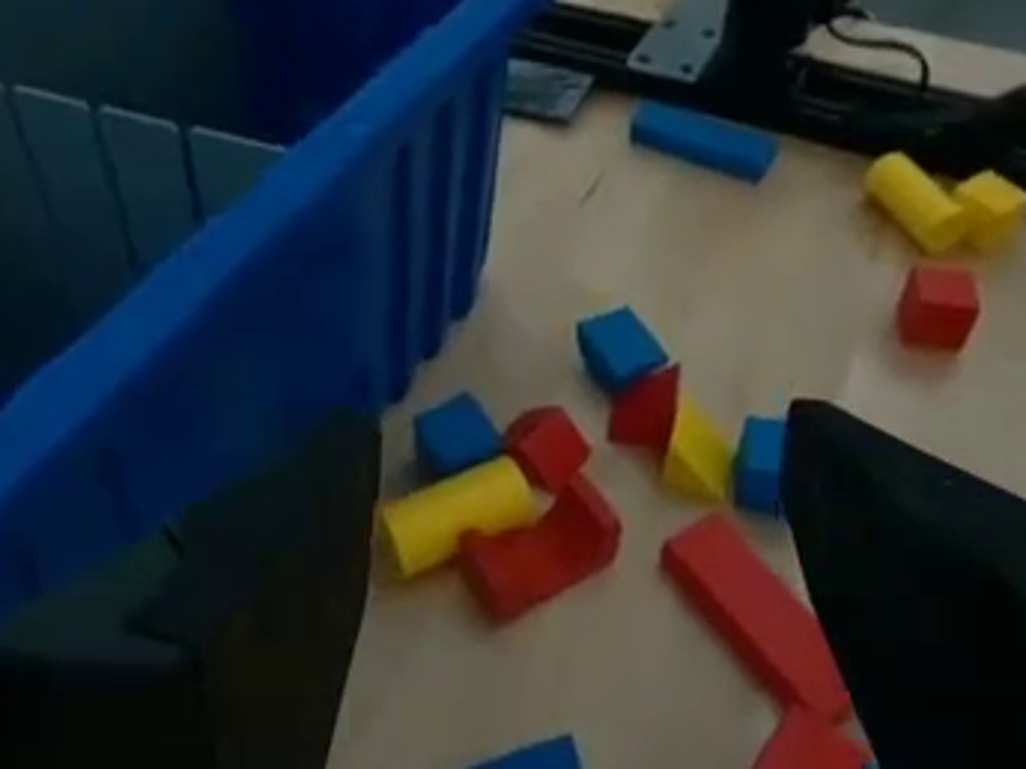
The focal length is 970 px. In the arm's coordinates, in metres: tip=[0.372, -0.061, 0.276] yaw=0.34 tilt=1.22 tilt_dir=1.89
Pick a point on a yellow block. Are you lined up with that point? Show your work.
Yellow block: at (475, 499)
Going straight down, the gripper lands: below the image
Gap right in the image ≈ -0.006 m
Gap up in the image ≈ 0.175 m
Image right, in the arm's axes = (cos(yaw), sin(yaw)) = (cos(0.34), sin(0.34)) = (0.943, 0.333)
Image up, in the arm's axes = (-sin(yaw), cos(yaw)) = (-0.333, 0.943)
Move = gap right × image right + gap up × image up = -0.006 × (0.943, 0.333) + 0.175 × (-0.333, 0.943) = (-0.064, 0.163) m
Target = tip + move = (0.372, -0.061) + (-0.064, 0.163) = (0.308, 0.102) m
Distance to move = √((-0.064)² + 0.163²) = 0.175 m
Lined up (within 0.02 m)? 0.175 ≥ 0.02, so no
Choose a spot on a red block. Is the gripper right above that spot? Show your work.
Red block: at (720, 573)
Going straight down, the gripper lands: below the image
Gap right in the image ≈ 0.094 m
Gap up in the image ≈ 0.150 m
Image right, in the arm's axes = (cos(yaw), sin(yaw)) = (cos(0.34), sin(0.34)) = (0.943, 0.333)
Image up, in the arm's axes = (-sin(yaw), cos(yaw)) = (-0.333, 0.943)
Move = gap right × image right + gap up × image up = 0.094 × (0.943, 0.333) + 0.150 × (-0.333, 0.943) = (0.039, 0.173) m
Target = tip + move = (0.372, -0.061) + (0.039, 0.173) = (0.411, 0.112) m
Distance to move = √(0.039² + 0.173²) = 0.177 m
Lined up (within 0.02 m)? 0.177 ≥ 0.02, so no
